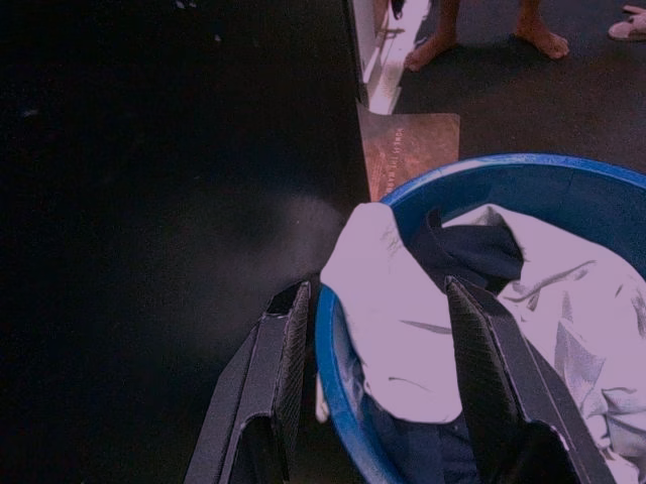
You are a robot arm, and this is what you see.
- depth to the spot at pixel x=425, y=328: 36.0 centimetres
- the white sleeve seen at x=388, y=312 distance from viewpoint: 35.2 centimetres
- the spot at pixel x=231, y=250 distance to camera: 23.2 centimetres
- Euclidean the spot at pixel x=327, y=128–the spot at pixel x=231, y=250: 16.4 centimetres
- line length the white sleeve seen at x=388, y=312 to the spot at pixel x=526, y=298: 12.1 centimetres
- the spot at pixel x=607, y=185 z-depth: 32.8 centimetres
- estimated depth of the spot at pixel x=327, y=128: 35.0 centimetres
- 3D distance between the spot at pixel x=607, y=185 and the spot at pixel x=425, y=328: 18.5 centimetres
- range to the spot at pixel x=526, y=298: 35.9 centimetres
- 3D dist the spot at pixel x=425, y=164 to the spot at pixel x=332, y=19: 78.3 centimetres
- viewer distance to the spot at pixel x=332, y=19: 34.2 centimetres
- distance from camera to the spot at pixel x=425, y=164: 108.4 centimetres
